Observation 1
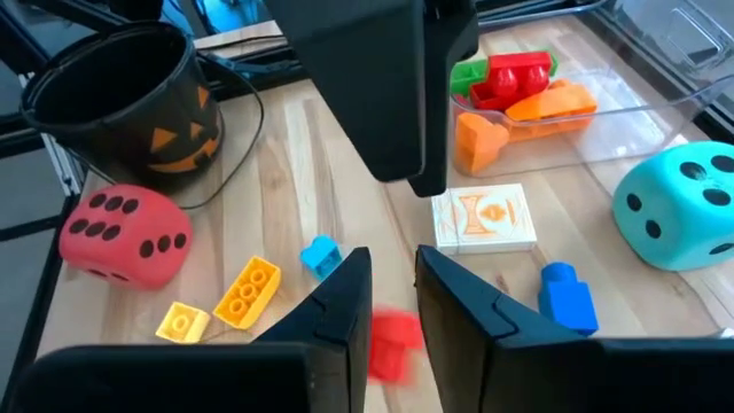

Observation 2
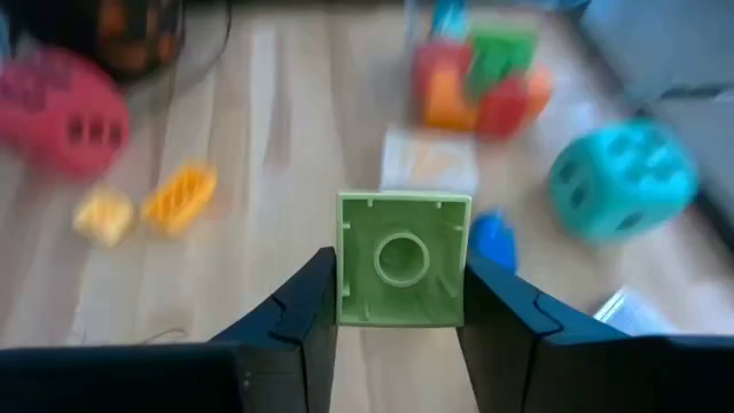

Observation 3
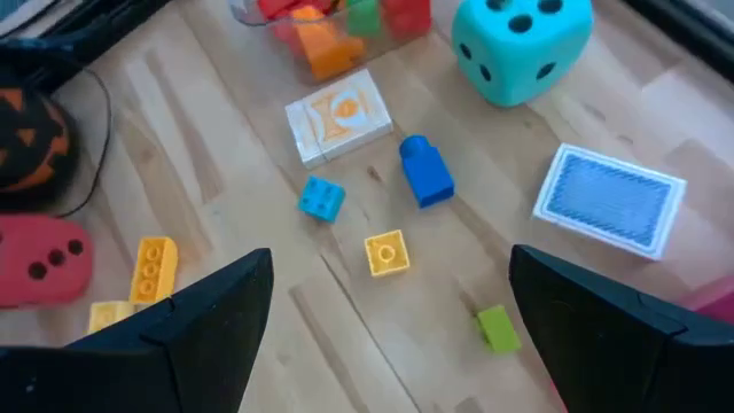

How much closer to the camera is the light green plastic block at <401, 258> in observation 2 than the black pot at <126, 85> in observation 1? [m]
0.369 m
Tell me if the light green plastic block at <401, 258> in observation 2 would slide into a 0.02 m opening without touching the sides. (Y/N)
N
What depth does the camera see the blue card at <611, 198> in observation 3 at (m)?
About 0.282 m
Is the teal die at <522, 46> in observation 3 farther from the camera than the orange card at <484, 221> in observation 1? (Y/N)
N
